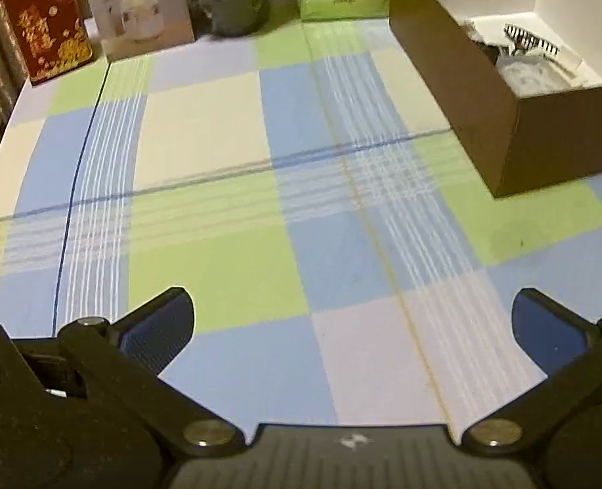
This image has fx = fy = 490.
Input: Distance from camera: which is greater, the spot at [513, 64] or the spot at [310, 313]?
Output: It's the spot at [513, 64].
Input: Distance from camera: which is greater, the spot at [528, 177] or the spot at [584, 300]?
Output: It's the spot at [528, 177].
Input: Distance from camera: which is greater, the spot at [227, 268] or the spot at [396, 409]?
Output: It's the spot at [227, 268].
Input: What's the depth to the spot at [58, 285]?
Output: Looks like 41.2 centimetres.
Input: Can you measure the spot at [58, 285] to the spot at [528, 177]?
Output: Estimated: 44.0 centimetres.
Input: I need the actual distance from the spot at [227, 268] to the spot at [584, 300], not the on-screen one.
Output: I get 29.6 centimetres.
